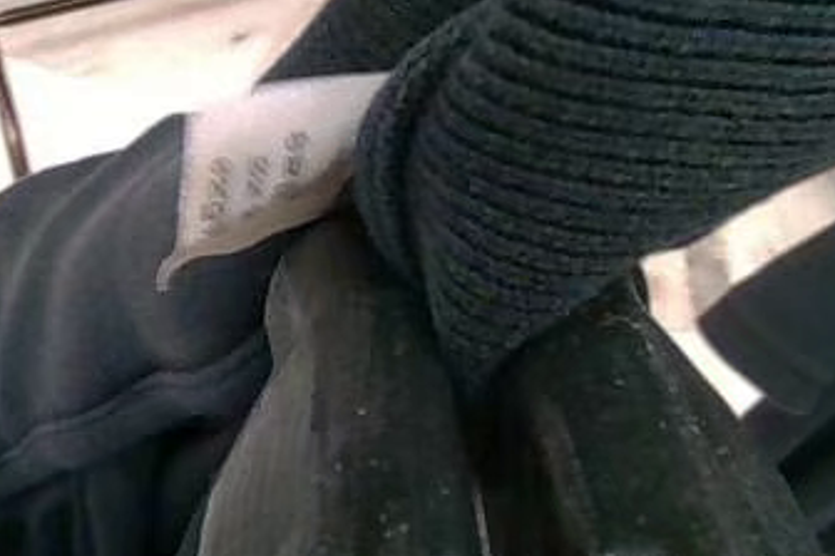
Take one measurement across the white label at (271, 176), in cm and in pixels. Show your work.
Actual span ~ 1.2 cm
Edges: (235, 98), (294, 227)
Apparent span = sqrt((294 - 235)**2 + (227 - 98)**2) = 142 px
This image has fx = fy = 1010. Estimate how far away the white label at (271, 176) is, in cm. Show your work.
Depth = focal length * actual span / apparent span = 1010 * 1.2 / 142 = 8.5 cm
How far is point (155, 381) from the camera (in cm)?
12.7
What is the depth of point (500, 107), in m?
0.06
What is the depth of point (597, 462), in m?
0.06
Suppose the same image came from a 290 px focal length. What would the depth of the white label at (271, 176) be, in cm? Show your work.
Depth = focal length * actual span / apparent span = 290 * 1.2 / 142 = 2.5 cm
